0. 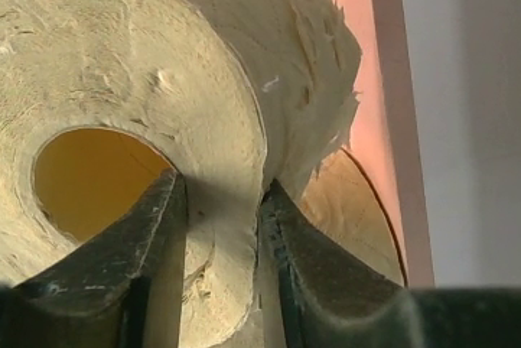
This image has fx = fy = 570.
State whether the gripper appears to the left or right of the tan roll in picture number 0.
Right.
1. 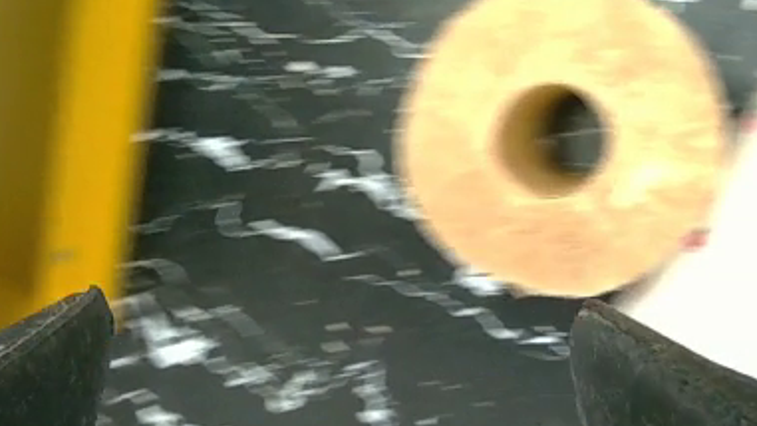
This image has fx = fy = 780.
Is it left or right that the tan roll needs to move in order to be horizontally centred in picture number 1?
Left.
